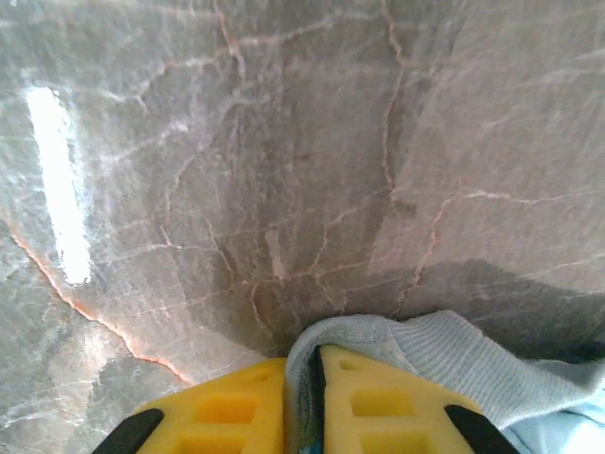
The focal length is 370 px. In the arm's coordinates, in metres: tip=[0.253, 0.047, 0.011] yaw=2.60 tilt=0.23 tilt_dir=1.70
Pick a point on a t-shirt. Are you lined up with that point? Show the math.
T-shirt: at (474, 365)
Going straight down, the gripper lands at: (302, 365)
Error right in the image ≈ 0.039 m
Error up in the image ≈ 0.006 m
Image right, in the arm's axes = (cos(yaw), sin(yaw)) = (cos(2.60), sin(2.60)) = (-0.857, 0.516)
Image up, in the arm's axes = (-sin(yaw), cos(yaw)) = (-0.516, -0.857)
Move = error right × image right + error up × image up = 0.039 × (-0.857, 0.516) + 0.006 × (-0.516, -0.857) = (-0.037, 0.015) m
Target = tip + move = (0.253, 0.047) + (-0.037, 0.015) = (0.216, 0.062) m
Distance to move = √((-0.037)² + 0.015²) = 0.040 m
Lined up (within 0.02 m)? 0.040 ≥ 0.02, so no
